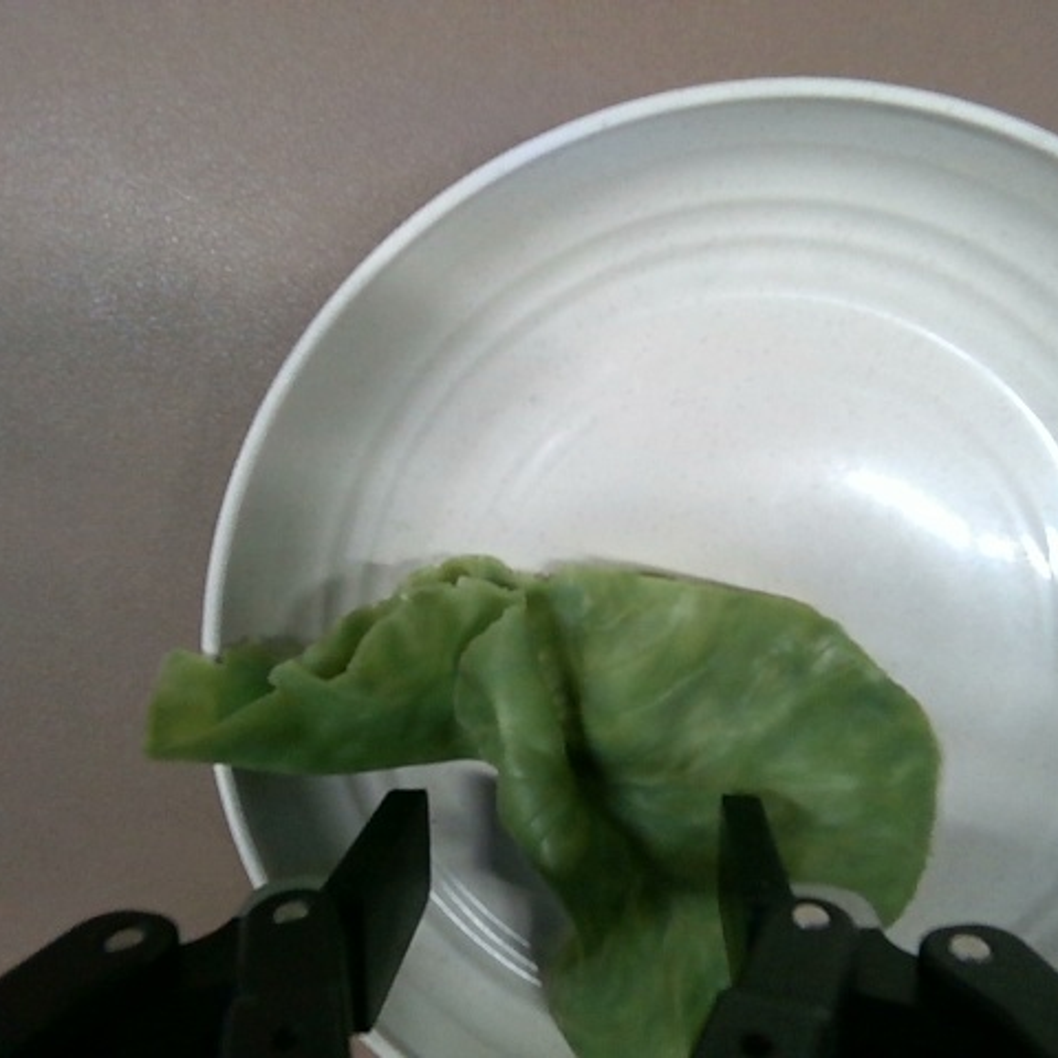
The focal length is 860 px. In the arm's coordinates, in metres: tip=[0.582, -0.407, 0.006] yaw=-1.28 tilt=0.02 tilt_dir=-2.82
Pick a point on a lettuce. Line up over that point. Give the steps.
Lettuce: at (642, 726)
Where the gripper would land: (572, 861)
Error right in the picture: about 0.014 m
Error up in the picture: about 0.030 m
Picture right, in the arm's axes = (cos(yaw), sin(yaw)) = (cos(-1.28), sin(-1.28)) = (0.287, -0.958)
Picture up, in the arm's axes = (-sin(yaw), cos(yaw)) = (0.958, 0.287)
Move = error right * picture right + error up * picture up = 0.014 * (0.287, -0.958) + 0.030 * (0.958, 0.287) = (0.033, -0.005) m
Goal = tip + move = (0.582, -0.407) + (0.033, -0.005) = (0.615, -0.412) m
Length of the move = sqrt(0.033^2 + (-0.005)^2) = 0.033 m
Lined up before moving (within 0.02 m)? 0.033 >= 0.02, so no
